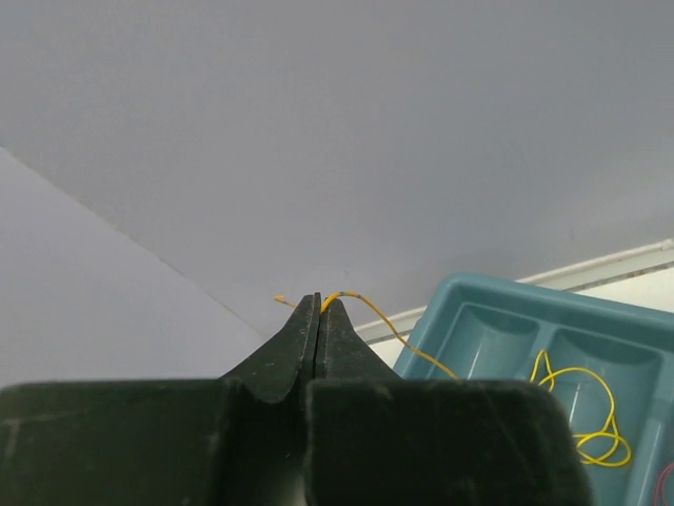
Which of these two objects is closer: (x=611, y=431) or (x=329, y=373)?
(x=329, y=373)

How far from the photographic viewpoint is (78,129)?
42.7 centimetres

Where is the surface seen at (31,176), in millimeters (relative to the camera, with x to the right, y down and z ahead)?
(-348, -93, 458)

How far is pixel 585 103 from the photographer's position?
1.307 feet

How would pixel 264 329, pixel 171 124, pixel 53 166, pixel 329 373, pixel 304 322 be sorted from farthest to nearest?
pixel 264 329 → pixel 53 166 → pixel 171 124 → pixel 304 322 → pixel 329 373

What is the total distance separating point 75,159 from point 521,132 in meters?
0.48

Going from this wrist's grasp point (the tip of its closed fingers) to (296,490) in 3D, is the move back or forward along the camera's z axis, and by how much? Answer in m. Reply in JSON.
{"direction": "back", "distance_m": 0.074}

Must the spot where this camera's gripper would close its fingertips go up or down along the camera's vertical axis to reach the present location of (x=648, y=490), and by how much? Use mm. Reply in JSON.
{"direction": "down", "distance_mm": 178}

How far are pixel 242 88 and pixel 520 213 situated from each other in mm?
356

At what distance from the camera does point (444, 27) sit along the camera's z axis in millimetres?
349

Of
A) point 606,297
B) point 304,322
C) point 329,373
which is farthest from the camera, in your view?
point 606,297

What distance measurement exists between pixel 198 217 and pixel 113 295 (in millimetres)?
139

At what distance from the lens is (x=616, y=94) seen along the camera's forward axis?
15.37 inches

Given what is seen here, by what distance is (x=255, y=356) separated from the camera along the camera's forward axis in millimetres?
92

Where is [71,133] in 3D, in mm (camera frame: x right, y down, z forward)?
(-284, -133, 430)

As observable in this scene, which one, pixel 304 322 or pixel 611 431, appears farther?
pixel 611 431

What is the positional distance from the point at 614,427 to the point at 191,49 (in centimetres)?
55.9

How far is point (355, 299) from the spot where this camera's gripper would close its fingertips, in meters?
0.51

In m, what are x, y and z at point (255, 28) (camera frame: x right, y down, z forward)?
(-0.073, -0.198, 0.352)

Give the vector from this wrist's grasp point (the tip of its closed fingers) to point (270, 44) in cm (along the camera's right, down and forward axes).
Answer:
(-5.6, -20.6, 21.3)

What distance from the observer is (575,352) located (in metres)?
0.49

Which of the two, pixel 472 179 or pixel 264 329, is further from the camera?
pixel 264 329

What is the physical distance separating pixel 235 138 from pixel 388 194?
184mm

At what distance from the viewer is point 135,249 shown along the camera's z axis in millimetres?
551

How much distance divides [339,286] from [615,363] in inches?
14.33

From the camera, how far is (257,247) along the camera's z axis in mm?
567

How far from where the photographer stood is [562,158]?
1.467 ft
